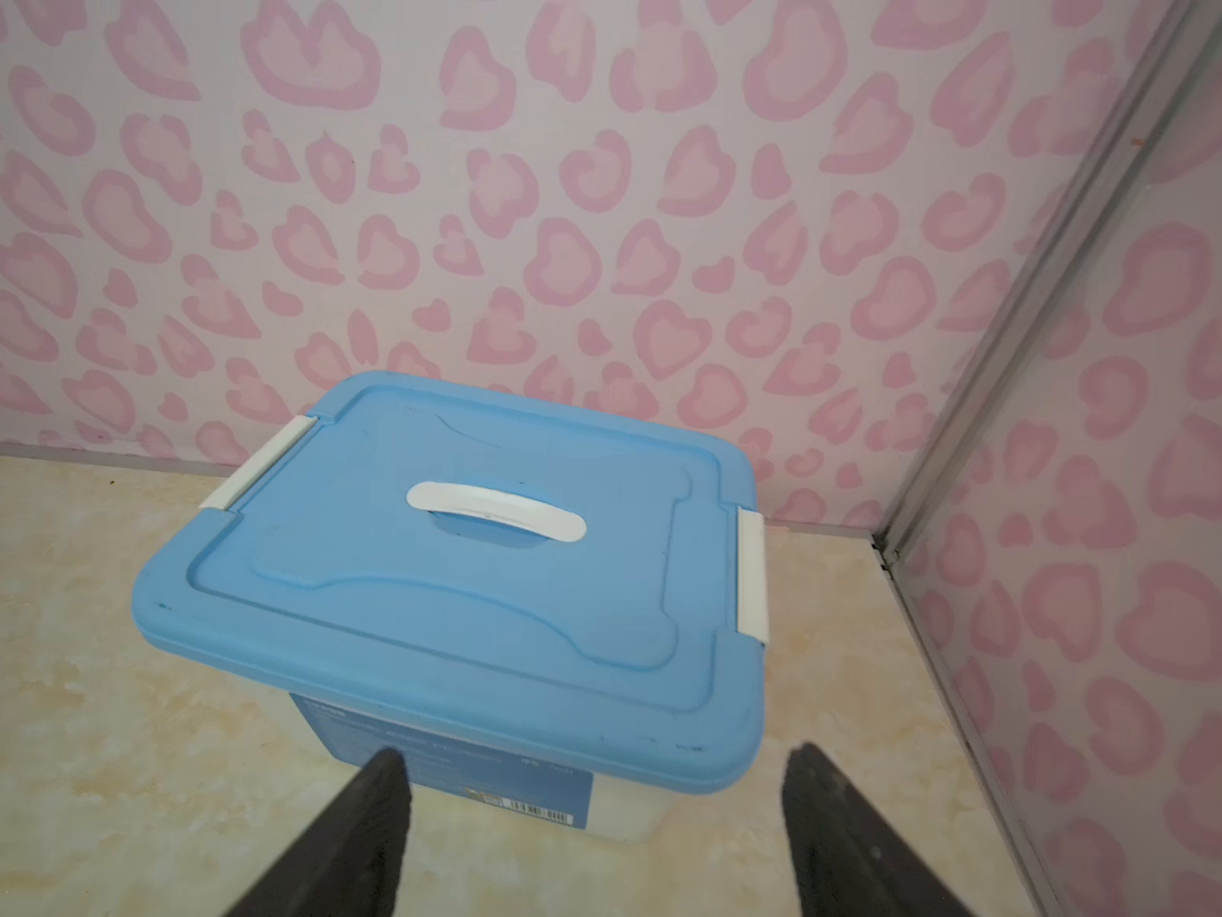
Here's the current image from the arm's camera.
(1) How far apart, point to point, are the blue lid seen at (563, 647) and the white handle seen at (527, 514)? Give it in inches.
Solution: distance from the blue lid seen at (563, 647) to the white handle seen at (527, 514) is roughly 3.5 inches
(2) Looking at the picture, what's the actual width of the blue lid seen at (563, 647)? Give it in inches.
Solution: For the blue lid seen at (563, 647), the width is 11.8 inches.
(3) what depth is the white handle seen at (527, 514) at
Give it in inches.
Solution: The range from the camera to the white handle seen at (527, 514) is 12.9 inches.
